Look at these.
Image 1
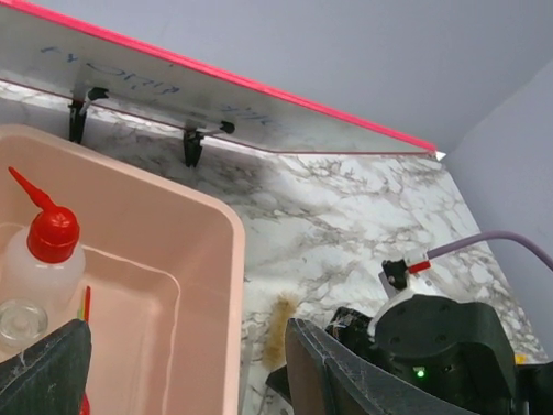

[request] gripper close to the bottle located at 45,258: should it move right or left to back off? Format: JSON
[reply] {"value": "right"}
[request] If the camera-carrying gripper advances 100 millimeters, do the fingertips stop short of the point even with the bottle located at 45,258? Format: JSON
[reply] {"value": true}
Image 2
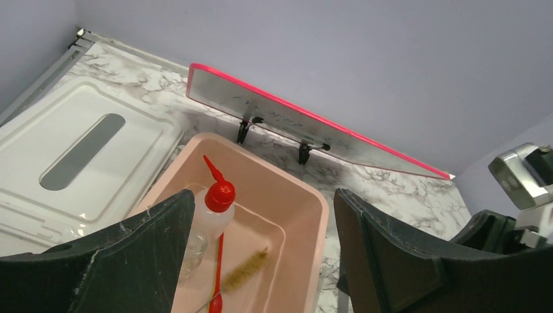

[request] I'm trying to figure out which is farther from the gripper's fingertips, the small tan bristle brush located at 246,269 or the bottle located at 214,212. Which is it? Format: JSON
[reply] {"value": "small tan bristle brush"}
